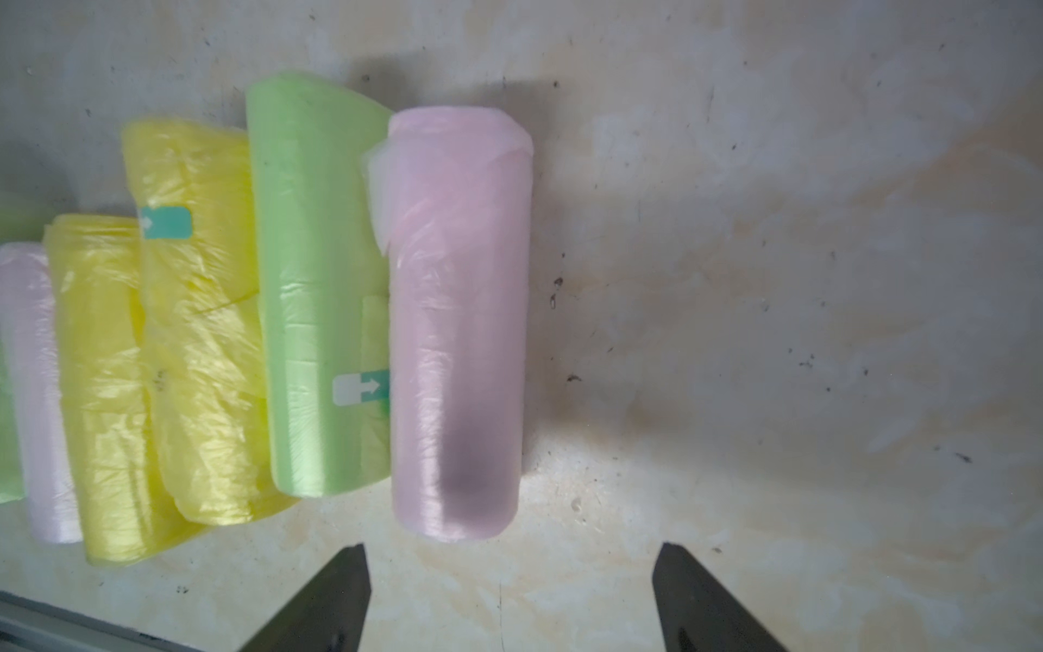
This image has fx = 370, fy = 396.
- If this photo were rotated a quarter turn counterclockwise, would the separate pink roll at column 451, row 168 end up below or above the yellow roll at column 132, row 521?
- Above.
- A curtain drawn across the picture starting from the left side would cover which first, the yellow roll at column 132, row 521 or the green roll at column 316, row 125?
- The yellow roll.
